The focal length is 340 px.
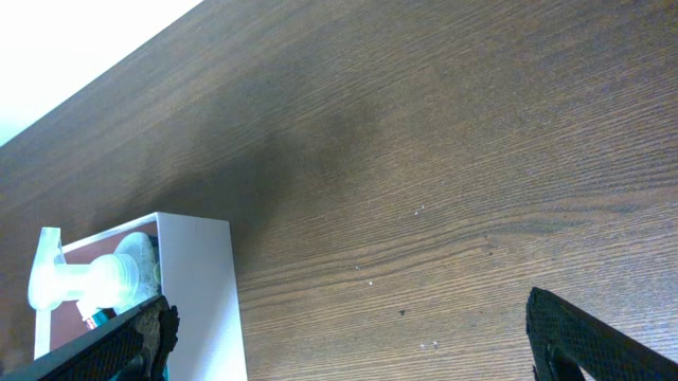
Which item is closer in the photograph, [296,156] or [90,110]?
[296,156]

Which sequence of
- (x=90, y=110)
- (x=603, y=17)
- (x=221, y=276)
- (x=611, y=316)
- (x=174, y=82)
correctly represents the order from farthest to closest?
(x=90, y=110)
(x=174, y=82)
(x=221, y=276)
(x=603, y=17)
(x=611, y=316)

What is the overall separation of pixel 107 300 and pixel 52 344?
17.2cm

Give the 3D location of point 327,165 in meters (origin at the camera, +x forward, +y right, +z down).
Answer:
(0.346, -0.008, -0.024)

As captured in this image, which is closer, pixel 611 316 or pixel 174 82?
pixel 611 316

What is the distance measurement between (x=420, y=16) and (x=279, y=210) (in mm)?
238

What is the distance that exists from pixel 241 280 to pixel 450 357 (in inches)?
8.60

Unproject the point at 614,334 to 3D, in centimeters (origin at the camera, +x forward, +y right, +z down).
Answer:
(6.8, 5.5, 2.9)

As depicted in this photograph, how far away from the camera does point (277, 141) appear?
0.379m

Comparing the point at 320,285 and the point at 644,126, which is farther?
the point at 320,285

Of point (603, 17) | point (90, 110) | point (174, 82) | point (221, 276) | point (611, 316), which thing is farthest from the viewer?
point (90, 110)

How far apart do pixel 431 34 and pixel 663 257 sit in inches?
9.79

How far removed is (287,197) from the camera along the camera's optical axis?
360 millimetres

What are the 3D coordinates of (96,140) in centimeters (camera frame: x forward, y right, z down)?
(53.5, -37.5, -7.7)

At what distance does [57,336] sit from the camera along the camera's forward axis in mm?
370

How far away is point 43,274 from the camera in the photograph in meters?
0.239

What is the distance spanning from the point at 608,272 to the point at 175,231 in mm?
355

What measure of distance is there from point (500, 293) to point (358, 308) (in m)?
0.118

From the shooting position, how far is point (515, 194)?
0.268 m

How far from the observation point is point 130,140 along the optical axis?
49.5 cm

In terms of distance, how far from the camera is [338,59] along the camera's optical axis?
1.191 ft

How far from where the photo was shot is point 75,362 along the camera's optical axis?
6.2cm

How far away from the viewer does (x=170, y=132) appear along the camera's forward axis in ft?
1.511
